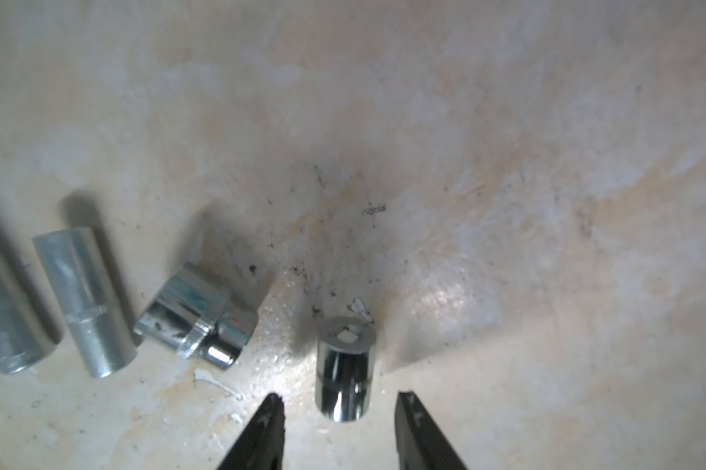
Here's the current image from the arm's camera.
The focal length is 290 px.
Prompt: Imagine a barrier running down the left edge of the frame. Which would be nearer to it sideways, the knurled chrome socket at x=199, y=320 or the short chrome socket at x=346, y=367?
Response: the knurled chrome socket

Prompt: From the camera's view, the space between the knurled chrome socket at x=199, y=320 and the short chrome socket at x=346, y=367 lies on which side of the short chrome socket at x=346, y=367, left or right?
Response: left

